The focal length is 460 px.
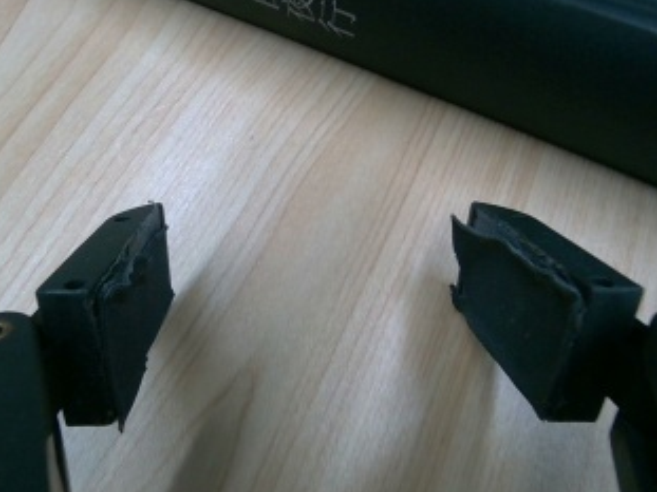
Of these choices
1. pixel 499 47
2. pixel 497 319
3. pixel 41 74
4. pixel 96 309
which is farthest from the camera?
pixel 41 74

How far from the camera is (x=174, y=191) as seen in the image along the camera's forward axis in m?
0.115

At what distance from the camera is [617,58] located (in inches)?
3.94

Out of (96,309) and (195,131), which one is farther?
(195,131)

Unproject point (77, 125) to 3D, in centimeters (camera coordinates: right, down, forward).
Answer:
(-7.1, -3.4, 12.3)

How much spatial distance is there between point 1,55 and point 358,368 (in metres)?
0.142

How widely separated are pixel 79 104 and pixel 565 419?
0.138 m

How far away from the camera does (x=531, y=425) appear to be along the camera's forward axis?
0.097 meters

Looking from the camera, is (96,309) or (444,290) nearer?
(96,309)

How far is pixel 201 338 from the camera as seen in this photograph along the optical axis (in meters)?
0.100

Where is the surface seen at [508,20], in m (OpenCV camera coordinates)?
(0.039, -0.049, 0.103)

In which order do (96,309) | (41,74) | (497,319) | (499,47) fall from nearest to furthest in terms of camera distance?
1. (96,309)
2. (497,319)
3. (499,47)
4. (41,74)

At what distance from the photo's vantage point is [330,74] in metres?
0.136

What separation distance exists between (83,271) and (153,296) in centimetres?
1.8

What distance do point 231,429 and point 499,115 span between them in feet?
0.336

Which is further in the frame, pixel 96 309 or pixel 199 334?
pixel 199 334

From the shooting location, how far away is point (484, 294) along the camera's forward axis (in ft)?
0.294

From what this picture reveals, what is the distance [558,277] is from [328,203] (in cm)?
5.8

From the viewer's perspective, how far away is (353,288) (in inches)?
4.22

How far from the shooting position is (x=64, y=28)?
139mm

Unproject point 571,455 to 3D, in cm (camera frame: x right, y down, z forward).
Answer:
(4.8, 4.2, 9.5)

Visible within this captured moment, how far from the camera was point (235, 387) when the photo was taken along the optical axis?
0.314 feet

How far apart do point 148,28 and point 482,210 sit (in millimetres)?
117
